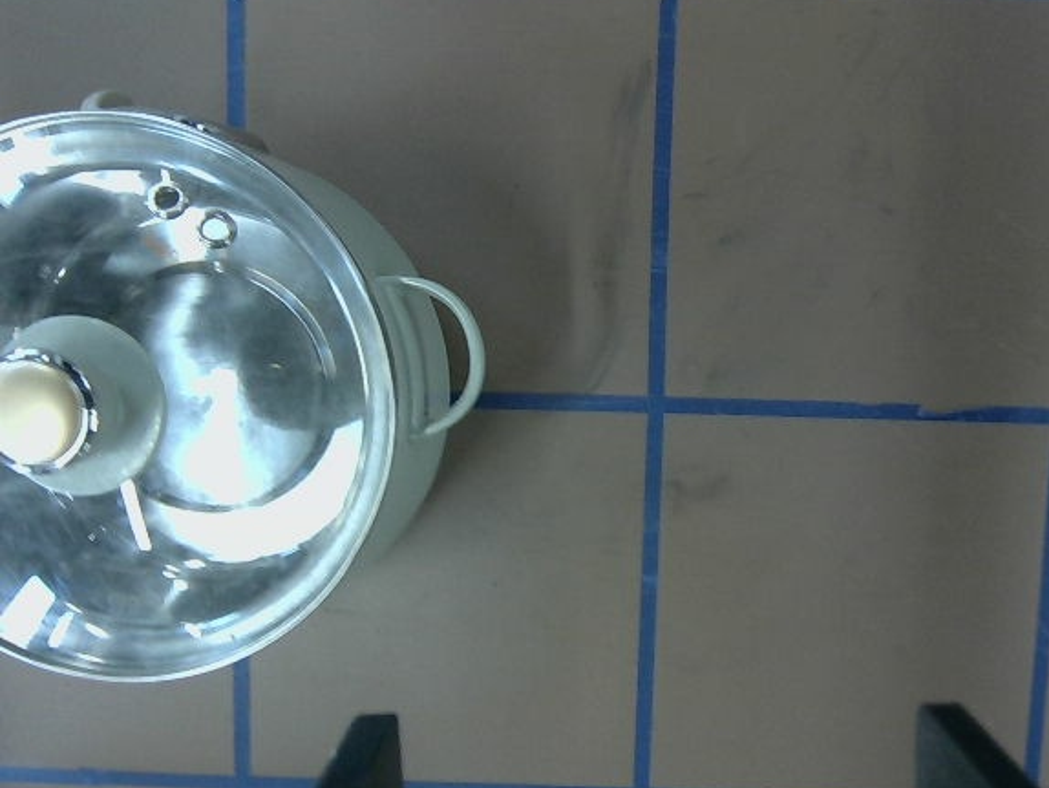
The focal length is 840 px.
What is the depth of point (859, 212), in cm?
48.1
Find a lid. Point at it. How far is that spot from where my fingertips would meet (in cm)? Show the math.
Where the fingertips would meet: at (653, 725), depth ~ 16.0 cm
Lid: at (201, 394), depth ~ 41.7 cm
Forward = object depth - fingertip depth = 41.7 - 16.0 = 25.7 cm
Right of the fingertips ~ -20.5 cm
Down from the fingertips ~ -6.7 cm
Total distance = sqrt(forward**2 + right**2 + down**2) = sqrt(25.7**2 + (-20.5)**2 + (-6.7)**2) = 33.6 cm
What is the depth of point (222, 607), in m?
0.382
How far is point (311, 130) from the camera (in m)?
0.478
